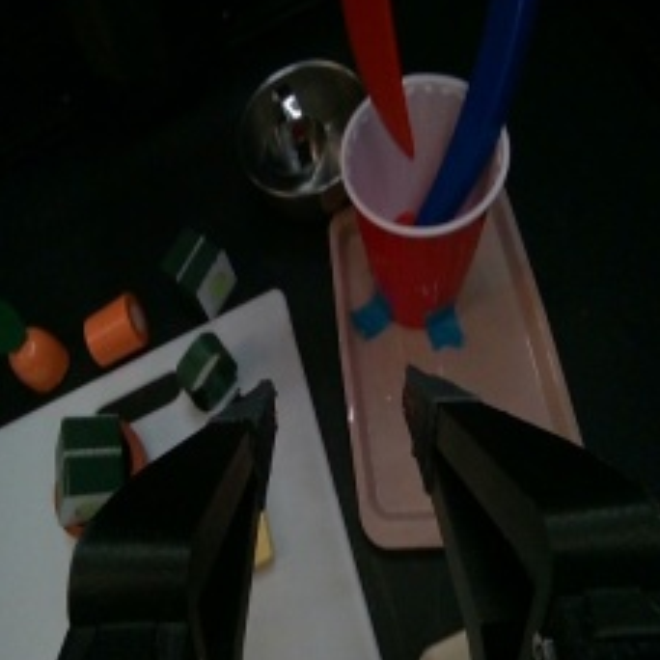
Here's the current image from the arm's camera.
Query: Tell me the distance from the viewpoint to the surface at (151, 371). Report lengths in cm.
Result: 38.1 centimetres.
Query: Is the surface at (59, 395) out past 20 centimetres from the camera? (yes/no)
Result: Yes.
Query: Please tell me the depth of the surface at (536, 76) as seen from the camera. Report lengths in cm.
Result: 43.1 centimetres.
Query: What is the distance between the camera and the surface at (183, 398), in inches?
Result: 14.4 inches.
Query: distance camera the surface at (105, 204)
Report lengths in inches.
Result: 18.7 inches.
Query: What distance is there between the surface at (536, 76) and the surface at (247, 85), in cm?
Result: 29.6 centimetres.
